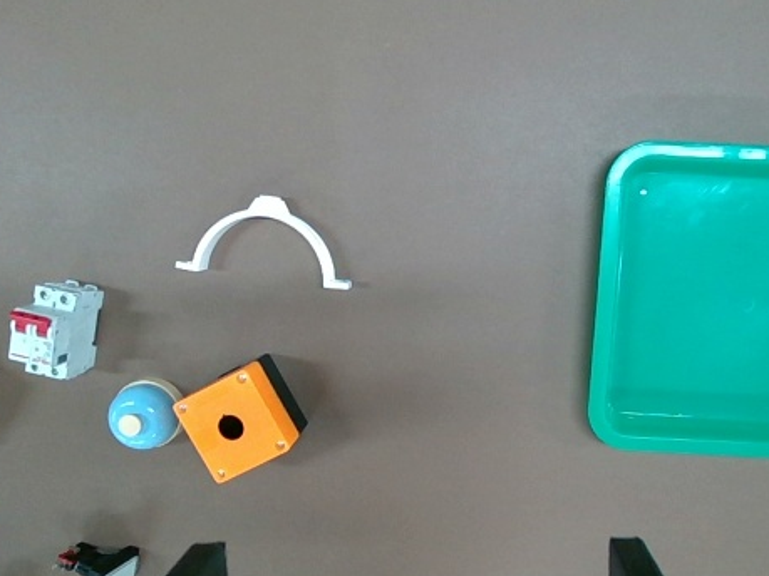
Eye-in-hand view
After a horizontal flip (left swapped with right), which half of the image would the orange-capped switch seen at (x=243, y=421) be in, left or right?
right

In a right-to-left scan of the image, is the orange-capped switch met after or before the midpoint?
after

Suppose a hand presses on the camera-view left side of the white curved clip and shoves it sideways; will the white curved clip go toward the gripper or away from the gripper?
toward the gripper

